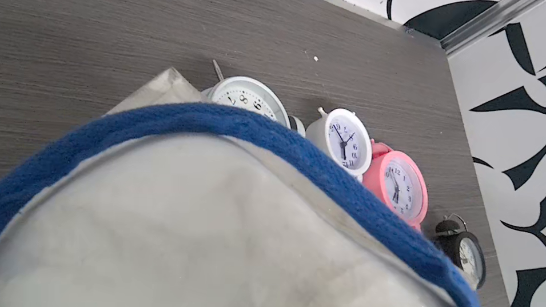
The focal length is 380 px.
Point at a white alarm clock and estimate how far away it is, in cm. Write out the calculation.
Location: (336, 133)
Opposite edges: (320, 117), (371, 159)
Size in the image = √((371 − 320)² + (159 − 117)²) = 66 px
Real size ≈ 8.8 cm
Depth = focal length × real size ÷ size in the image = 380 × 8.8 ÷ 66 = 50.7 cm
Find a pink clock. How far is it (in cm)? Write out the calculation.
Location: (393, 176)
Opposite edges: (372, 157), (427, 207)
Size in the image = √((427 − 372)² + (207 − 157)²) = 74 px
Real size ≈ 11.0 cm
Depth = focal length × real size ÷ size in the image = 380 × 11.0 ÷ 74 = 56.5 cm
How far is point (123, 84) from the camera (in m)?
0.387
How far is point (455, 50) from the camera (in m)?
0.865
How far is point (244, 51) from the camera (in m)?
0.496
